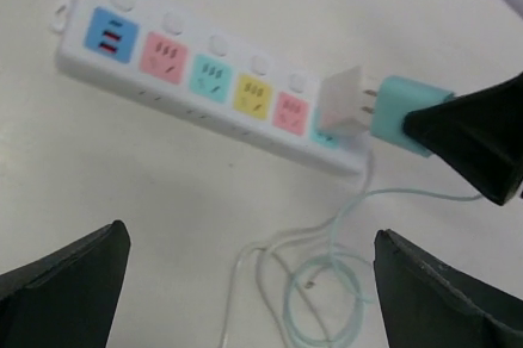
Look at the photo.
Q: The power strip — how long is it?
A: about 29.9 centimetres
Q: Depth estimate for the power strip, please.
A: about 35.1 centimetres
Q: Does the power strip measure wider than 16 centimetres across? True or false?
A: false
